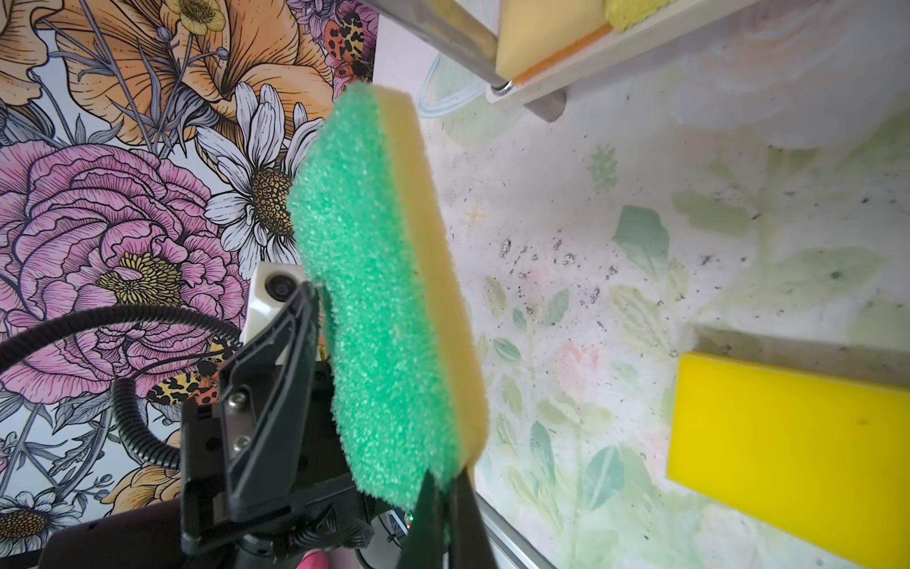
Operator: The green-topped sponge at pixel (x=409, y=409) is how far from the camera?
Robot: Maybe 90 millimetres.
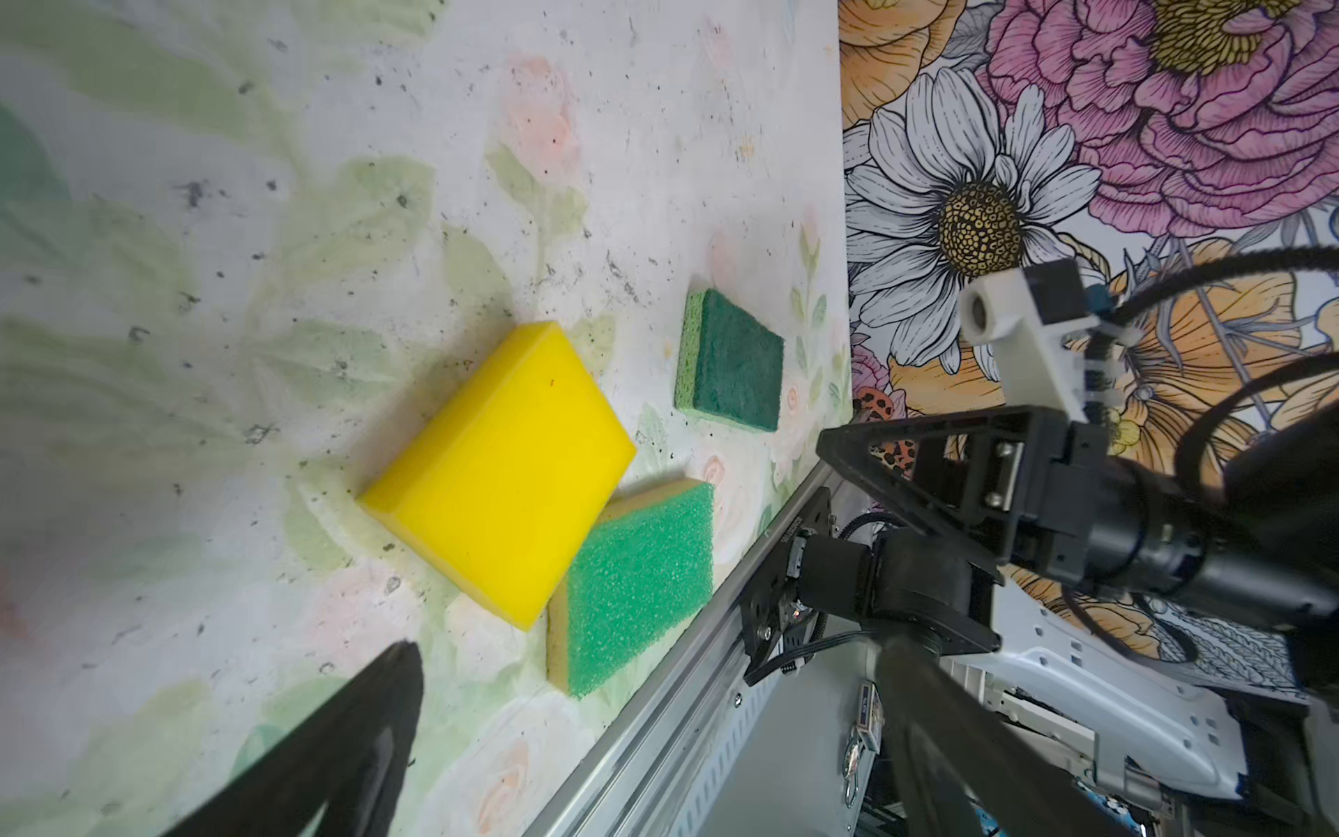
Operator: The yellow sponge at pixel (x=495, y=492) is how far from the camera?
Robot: Maybe 158 millimetres.
